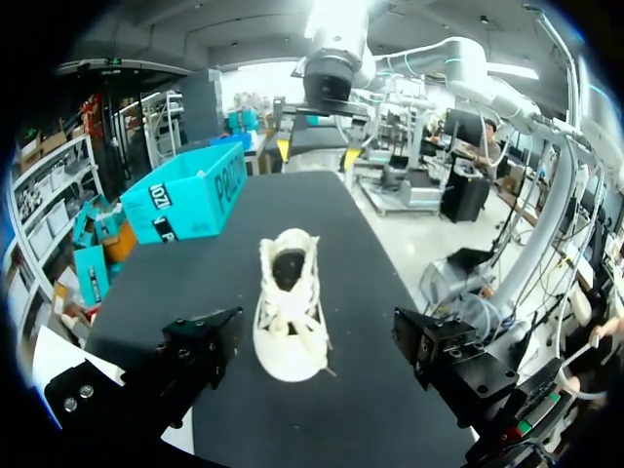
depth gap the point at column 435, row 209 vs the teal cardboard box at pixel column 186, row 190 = 162.3 cm
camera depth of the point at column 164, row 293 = 31.1 cm
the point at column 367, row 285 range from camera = 35.1 cm
